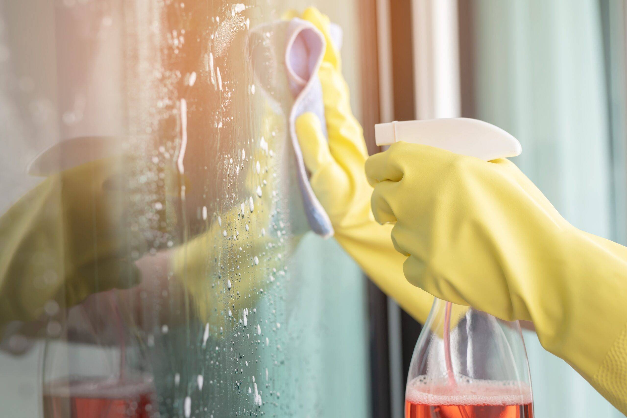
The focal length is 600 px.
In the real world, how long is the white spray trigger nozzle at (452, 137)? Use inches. approximately 3.4 in
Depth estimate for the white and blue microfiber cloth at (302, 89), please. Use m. approximately 0.478 m
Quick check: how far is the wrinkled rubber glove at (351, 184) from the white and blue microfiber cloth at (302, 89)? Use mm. approximately 89 mm
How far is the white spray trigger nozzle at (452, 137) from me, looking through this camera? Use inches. approximately 14.1 in
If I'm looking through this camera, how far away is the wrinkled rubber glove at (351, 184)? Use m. approximately 0.507 m
